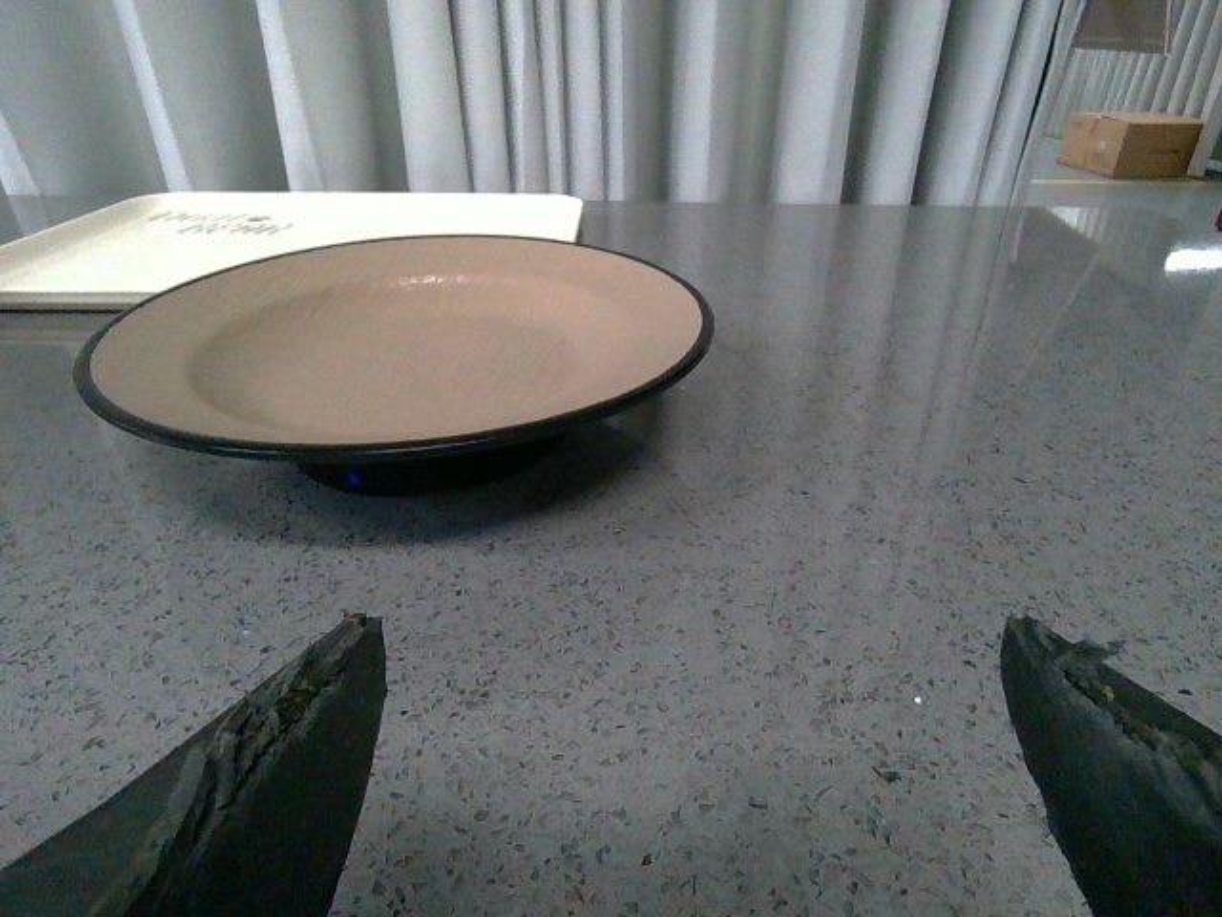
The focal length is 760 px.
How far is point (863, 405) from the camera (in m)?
0.333
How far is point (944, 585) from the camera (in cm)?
22.6
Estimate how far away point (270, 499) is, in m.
0.265
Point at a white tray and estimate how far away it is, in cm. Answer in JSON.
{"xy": [142, 247], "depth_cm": 57.7}
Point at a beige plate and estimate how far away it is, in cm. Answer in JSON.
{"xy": [384, 348], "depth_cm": 33.5}
